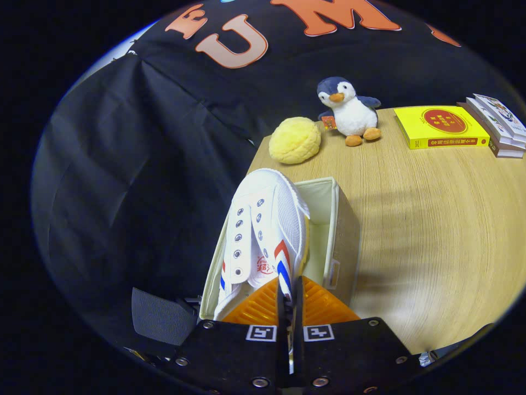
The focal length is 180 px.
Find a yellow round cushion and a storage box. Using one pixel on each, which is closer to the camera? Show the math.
Yellow round cushion: pixel (295, 141), depth: about 44.8 cm
Storage box: pixel (340, 231), depth: about 20.8 cm
Depths: 20.8 < 44.8
Answer: storage box
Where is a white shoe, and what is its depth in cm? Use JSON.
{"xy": [262, 236], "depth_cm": 14.7}
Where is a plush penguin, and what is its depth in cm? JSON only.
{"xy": [349, 112], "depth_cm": 39.1}
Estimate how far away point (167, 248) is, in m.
0.758
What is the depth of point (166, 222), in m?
0.762
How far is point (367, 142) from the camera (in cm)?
43.9
